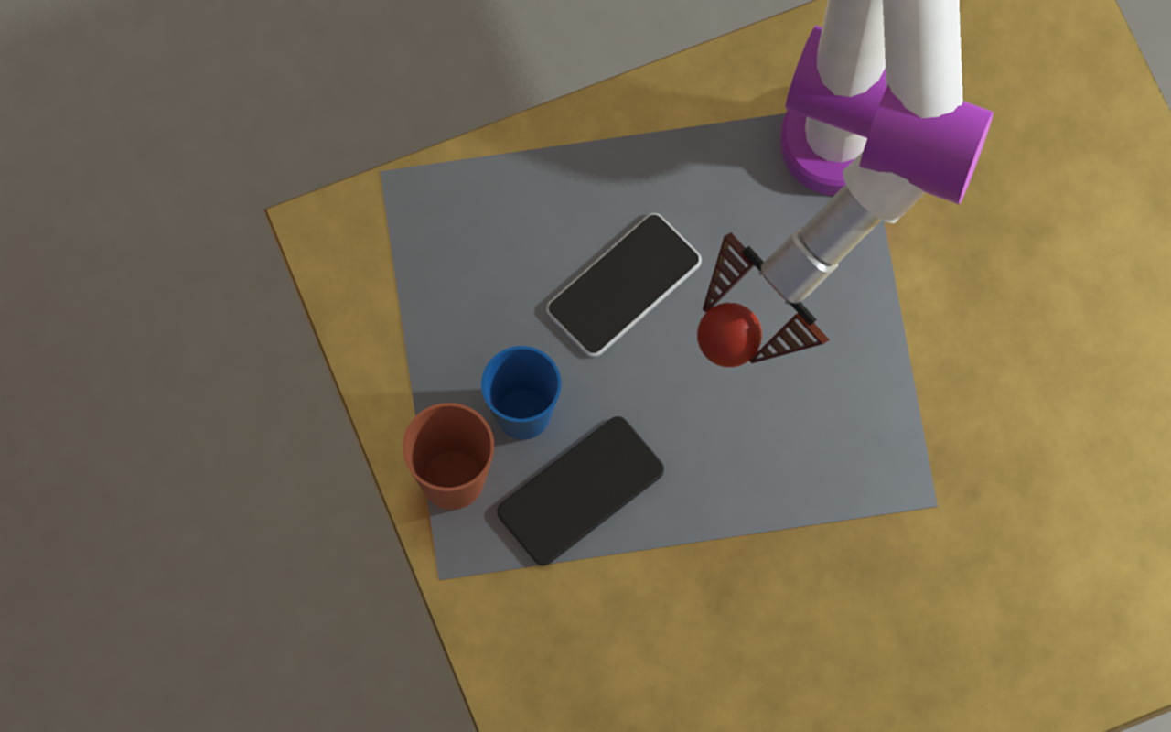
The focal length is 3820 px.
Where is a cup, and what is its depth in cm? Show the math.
Position in the image: (521, 390)
Endpoints: (504, 349), (544, 429)
Apparent size = sqrt((544 - 504)^2 + (429 - 349)^2) = 89 px
Real size: about 8.3 cm
Distance = focal length * real size / apparent size = 3820 * 8.3 / 89 = 356.2 cm
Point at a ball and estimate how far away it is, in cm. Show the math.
Position in the image: (729, 335)
Endpoints: (697, 334), (761, 334)
Apparent size = 761 - 697 = 64 px
Real size: about 5.5 cm
Distance = focal length * real size / apparent size = 3820 * 5.5 / 64 = 328.3 cm
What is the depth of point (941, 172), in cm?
318.2
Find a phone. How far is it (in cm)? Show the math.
Position in the image: (580, 490)
Endpoints: (517, 540), (643, 441)
Apparent size = sqrt((643 - 517)^2 + (540 - 441)^2) = 160 px
Real size: about 15.2 cm
Distance = focal length * real size / apparent size = 3820 * 15.2 / 160 = 362.9 cm
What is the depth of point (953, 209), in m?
3.686
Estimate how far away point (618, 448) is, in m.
3.601
